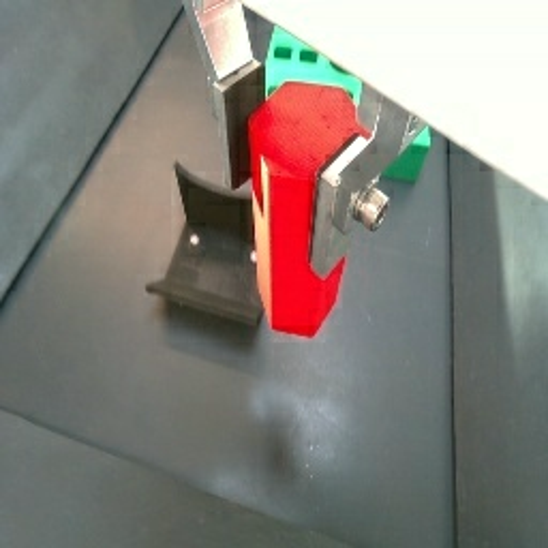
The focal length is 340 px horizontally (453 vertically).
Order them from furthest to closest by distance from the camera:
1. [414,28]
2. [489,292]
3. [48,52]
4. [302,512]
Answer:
[48,52] > [489,292] > [302,512] > [414,28]

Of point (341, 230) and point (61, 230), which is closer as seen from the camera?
point (341, 230)

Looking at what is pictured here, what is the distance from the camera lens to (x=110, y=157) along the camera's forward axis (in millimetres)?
482

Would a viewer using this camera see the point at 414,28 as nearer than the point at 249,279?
Yes

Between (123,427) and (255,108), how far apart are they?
0.286 m

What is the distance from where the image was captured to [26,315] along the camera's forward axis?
0.377 m

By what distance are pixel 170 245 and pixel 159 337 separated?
0.310 feet

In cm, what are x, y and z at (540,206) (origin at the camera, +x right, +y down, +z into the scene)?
(28.1, -5.2, 34.1)

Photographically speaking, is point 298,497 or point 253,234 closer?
point 298,497

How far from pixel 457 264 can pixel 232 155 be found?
34.3cm

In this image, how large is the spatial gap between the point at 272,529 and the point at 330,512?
0.057m

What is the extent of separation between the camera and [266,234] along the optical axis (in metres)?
0.146

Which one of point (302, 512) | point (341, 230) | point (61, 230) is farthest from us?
point (61, 230)

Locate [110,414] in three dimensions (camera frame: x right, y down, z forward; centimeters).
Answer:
(-15.8, 10.6, 33.2)

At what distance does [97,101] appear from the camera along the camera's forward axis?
1.629ft

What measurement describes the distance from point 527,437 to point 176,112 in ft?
1.719

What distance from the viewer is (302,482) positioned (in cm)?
30.7

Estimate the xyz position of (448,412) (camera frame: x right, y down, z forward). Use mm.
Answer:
(182, 104, 333)

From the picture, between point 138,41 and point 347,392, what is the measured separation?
0.538 metres

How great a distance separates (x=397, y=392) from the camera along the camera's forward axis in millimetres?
341

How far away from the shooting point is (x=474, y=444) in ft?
0.982

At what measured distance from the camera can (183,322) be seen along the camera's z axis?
374 mm

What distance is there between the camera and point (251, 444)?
321 mm
